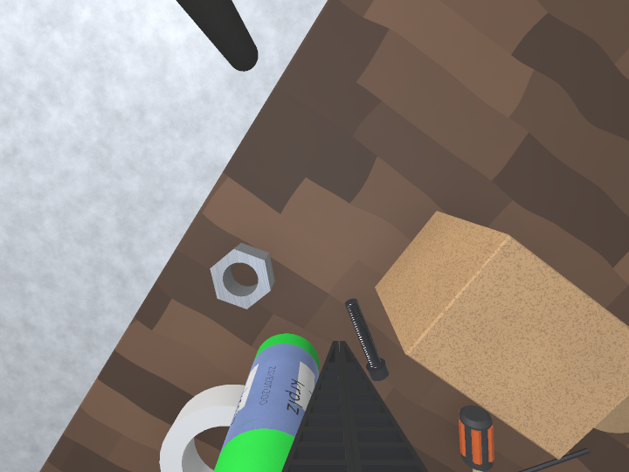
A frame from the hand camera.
As far as I can tell, the spot at pixel (352, 277) is two hundred thirty-six millimetres from the camera.
Behind the box at (507, 331), at a greater camera distance, sits the hex key at (556, 461), by one hundred fifteen millimetres.
The segment joining the bolt at (367, 343) and the spot at pixel (612, 306) has a length of one hundred eighty-seven millimetres.
The nut at (236, 289) appears at a camera distance of two hundred twenty-eight millimetres.
The distance separating the screwdriver at (476, 438) and the spot at pixel (38, 260) is roughly one thousand three hundred twenty-two millimetres.
The bolt at (367, 343) has a depth from the camera of two hundred thirty-three millimetres.
